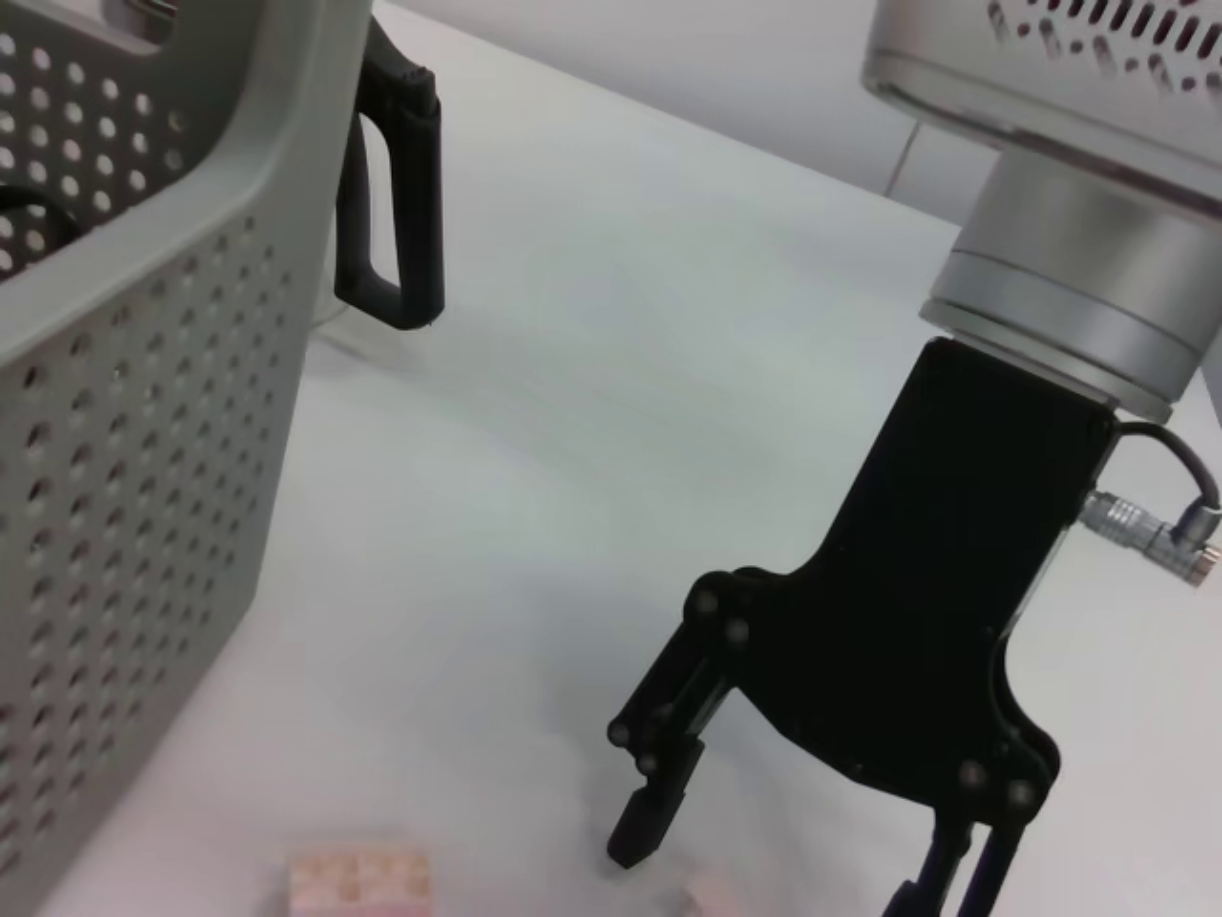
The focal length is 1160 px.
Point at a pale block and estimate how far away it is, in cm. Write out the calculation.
Pixel: (358, 885)
Edge pixels: (287, 879), (430, 879)
Size in pixels = 430 - 287 = 143 px
True size ≈ 3.1 cm
Distance = focal length · true size / size in pixels = 1160 · 3.1 / 143 = 25.1 cm
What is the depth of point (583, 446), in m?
0.438
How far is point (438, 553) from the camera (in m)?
0.370
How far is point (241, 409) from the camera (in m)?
0.246
